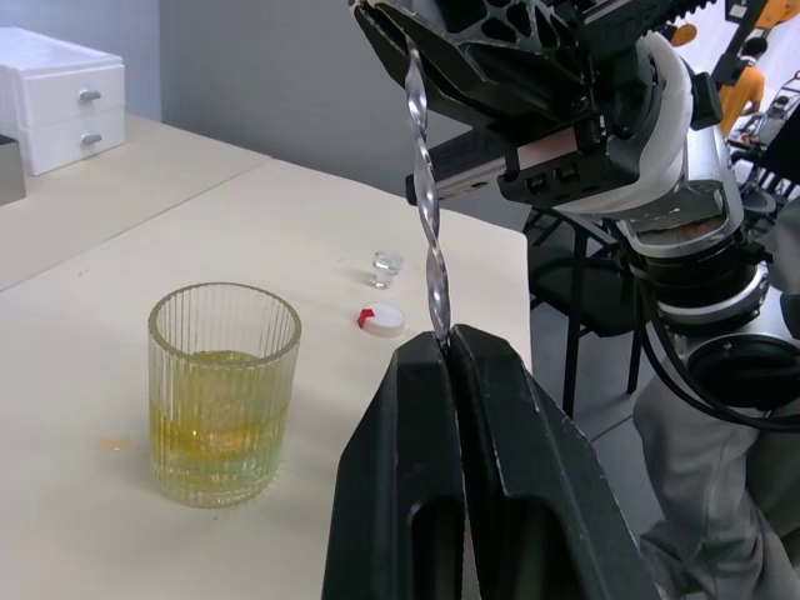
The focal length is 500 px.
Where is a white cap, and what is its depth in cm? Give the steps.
Pixel: (380, 320)
Edge pixels: (360, 313), (403, 326)
Apparent span = √((403 - 360)² + (326 - 313)²) = 45 px
Physical span ≈ 3.8 cm
Depth = focal length · physical span / apparent span = 500 · 3.8 / 45 = 42.2 cm
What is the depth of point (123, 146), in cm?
63.2
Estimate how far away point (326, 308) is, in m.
0.436
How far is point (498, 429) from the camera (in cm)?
6.3
